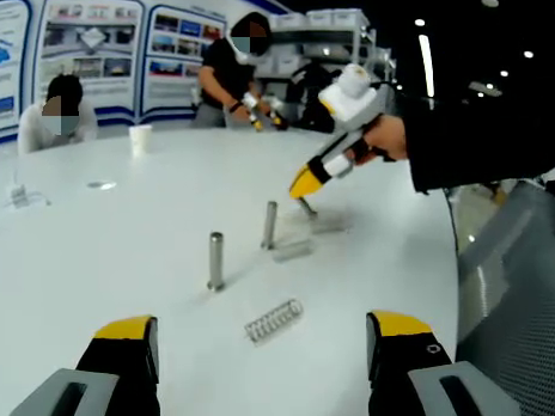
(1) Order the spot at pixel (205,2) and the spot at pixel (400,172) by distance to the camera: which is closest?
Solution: spot at pixel (400,172)
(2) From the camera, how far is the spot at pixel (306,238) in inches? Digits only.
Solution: 13.4
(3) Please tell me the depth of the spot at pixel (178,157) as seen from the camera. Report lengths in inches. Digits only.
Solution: 25.9
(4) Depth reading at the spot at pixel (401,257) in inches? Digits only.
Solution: 12.6
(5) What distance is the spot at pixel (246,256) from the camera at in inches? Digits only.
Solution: 11.3
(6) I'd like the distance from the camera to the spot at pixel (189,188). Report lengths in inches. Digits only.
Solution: 17.9
